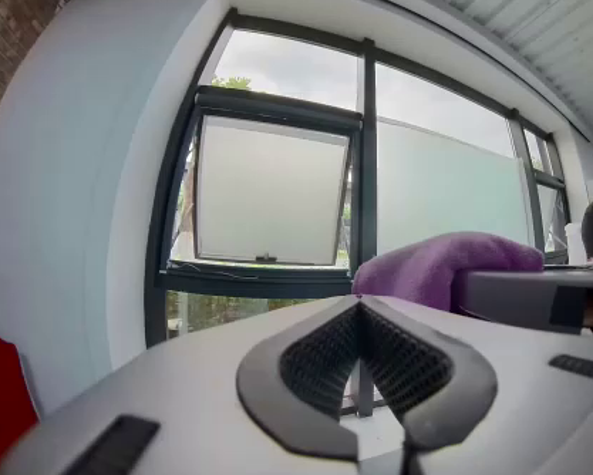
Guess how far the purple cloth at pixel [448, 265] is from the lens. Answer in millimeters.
roughly 102 mm
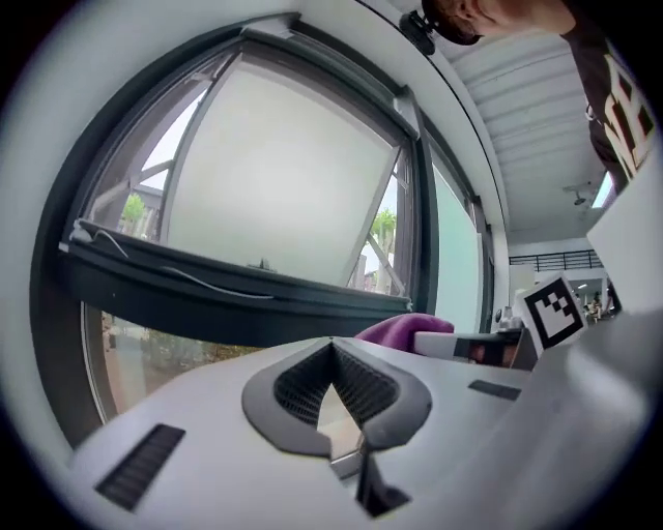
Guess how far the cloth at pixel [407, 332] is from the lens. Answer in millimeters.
roughly 166 mm
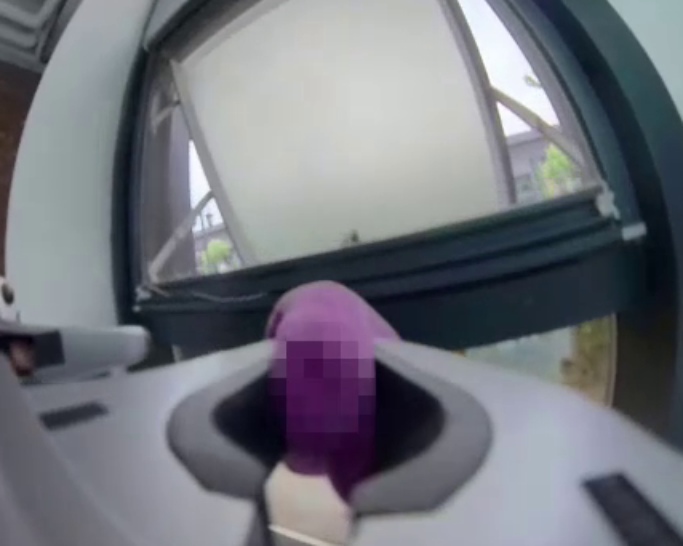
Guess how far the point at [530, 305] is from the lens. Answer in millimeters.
roughly 212 mm
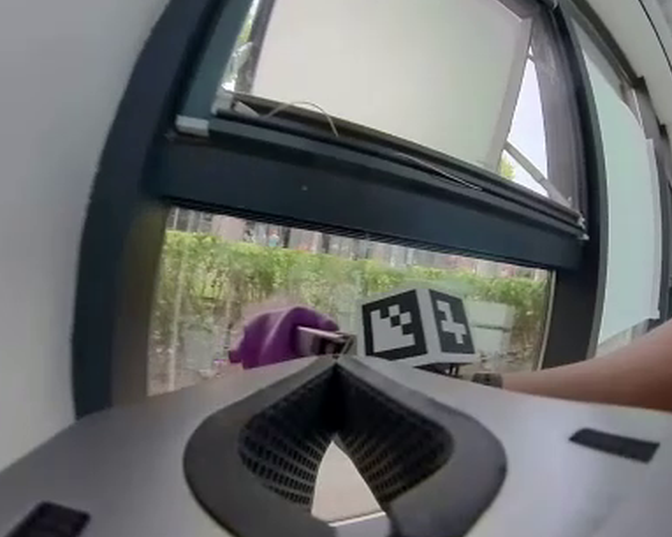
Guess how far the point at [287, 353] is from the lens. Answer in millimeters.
roughly 327 mm
